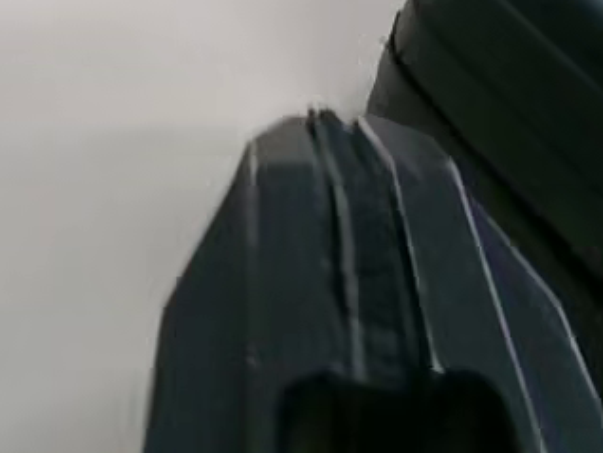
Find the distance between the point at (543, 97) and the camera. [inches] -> Close to 4.3 inches.
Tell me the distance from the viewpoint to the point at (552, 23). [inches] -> It's roughly 4.1 inches from the lens.
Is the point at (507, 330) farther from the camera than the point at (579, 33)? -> no
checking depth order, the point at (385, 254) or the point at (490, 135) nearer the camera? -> The point at (385, 254) is closest.
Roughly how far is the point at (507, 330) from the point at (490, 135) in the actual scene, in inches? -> Roughly 2.6 inches.
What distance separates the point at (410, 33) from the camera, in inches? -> 5.1 inches, roughly.
